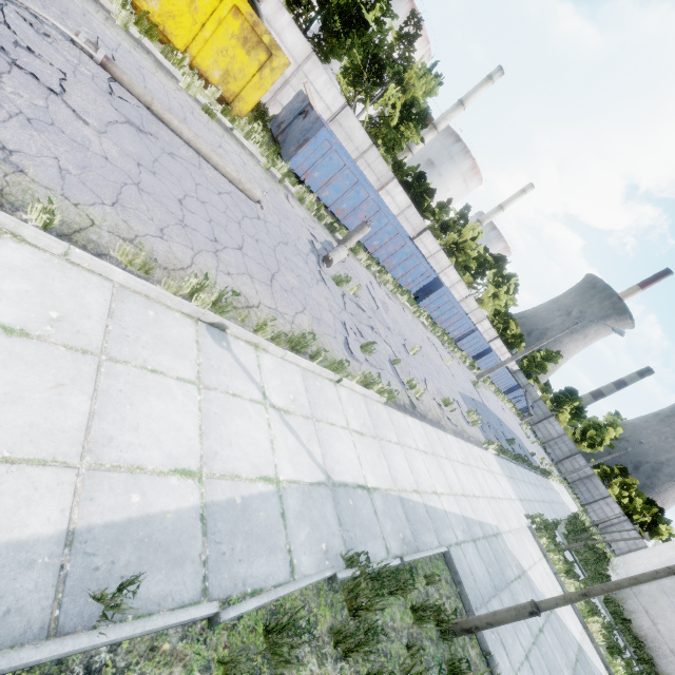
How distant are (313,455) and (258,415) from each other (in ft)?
3.40

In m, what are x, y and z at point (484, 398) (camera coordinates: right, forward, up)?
(11.04, 25.33, -4.55)

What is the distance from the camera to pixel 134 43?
8.23 metres

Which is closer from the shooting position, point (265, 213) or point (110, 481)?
point (110, 481)

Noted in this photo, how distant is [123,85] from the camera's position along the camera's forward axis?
247 inches

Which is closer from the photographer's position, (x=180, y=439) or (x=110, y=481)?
(x=110, y=481)

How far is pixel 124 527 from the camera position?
245 centimetres

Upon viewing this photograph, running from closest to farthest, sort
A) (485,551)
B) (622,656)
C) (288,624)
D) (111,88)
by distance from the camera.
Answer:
(288,624)
(111,88)
(485,551)
(622,656)

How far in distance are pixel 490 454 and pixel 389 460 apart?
10.7 m

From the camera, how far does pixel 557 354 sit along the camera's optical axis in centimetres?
5512

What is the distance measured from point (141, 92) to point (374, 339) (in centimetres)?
793

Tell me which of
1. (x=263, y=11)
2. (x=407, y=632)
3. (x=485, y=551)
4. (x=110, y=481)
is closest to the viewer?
(x=110, y=481)

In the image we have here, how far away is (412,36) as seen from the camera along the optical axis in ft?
66.7

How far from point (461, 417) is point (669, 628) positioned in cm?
1572

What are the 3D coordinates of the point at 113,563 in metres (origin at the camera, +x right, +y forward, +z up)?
(-1.51, 2.28, -1.53)

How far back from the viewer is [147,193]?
5062 mm

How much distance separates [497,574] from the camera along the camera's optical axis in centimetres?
765

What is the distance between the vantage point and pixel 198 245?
5406mm

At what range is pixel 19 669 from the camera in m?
1.69

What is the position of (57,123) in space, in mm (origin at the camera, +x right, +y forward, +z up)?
(-3597, 4336, 2744)

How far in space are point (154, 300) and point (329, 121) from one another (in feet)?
64.4

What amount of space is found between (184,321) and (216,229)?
2.74 metres

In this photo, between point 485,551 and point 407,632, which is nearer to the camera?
point 407,632
